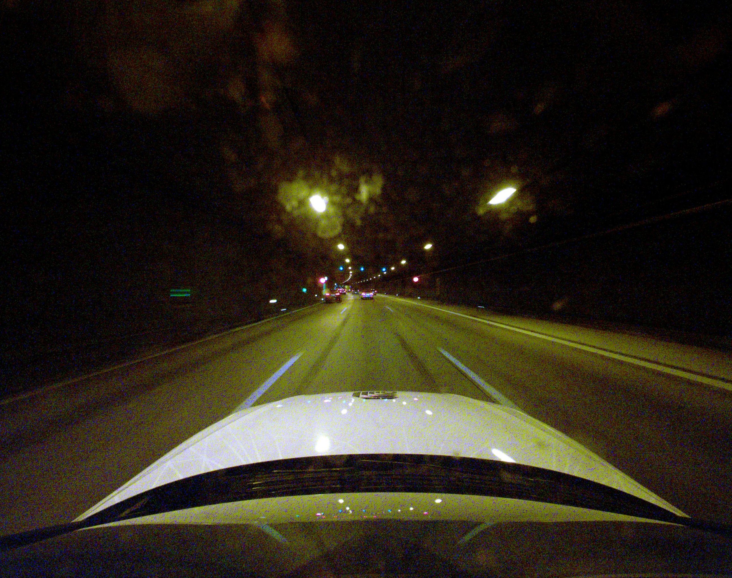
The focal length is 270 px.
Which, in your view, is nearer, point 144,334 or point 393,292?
point 144,334

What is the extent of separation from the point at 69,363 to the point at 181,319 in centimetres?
487

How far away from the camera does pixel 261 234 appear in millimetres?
17243

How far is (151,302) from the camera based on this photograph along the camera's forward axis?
8.72m

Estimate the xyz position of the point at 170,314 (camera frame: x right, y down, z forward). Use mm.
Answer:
(-7021, 949, 9581)

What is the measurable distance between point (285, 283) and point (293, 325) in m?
12.6

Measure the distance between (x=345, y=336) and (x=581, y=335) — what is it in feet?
24.2

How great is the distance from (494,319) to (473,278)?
444 inches

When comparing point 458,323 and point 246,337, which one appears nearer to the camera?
point 246,337

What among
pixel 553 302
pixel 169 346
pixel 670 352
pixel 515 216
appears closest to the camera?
pixel 670 352

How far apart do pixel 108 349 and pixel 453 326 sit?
10.6m

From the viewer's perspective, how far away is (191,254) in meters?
10.7

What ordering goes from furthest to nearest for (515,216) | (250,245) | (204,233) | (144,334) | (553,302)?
(250,245) > (553,302) > (515,216) > (204,233) > (144,334)

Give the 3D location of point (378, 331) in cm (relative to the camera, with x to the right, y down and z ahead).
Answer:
(26, 159, 999)

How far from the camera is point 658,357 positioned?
228 inches

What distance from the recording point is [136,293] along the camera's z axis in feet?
26.8

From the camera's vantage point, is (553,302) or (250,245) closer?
(553,302)

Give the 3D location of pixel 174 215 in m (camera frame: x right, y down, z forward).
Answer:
(-6.97, -2.50, 9.69)

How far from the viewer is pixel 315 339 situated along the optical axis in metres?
8.38

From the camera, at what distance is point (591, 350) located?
649 cm

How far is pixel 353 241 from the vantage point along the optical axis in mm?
20763

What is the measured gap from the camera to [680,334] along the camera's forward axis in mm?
7763

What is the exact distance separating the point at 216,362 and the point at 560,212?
1389 cm
